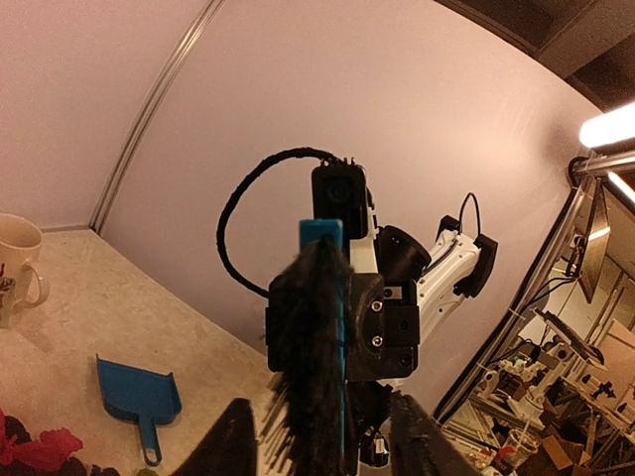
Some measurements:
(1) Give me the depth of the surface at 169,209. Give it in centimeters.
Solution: That's 81.6 centimeters.
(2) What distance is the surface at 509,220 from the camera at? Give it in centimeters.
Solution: It's 71.1 centimeters away.
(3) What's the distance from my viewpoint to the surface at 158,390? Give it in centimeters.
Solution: Depth: 44.5 centimeters.
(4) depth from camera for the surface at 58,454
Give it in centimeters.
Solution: I'd estimate 22.8 centimeters.
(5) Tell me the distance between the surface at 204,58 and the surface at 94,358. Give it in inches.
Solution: Close to 28.6 inches.
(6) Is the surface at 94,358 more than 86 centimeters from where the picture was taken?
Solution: nope
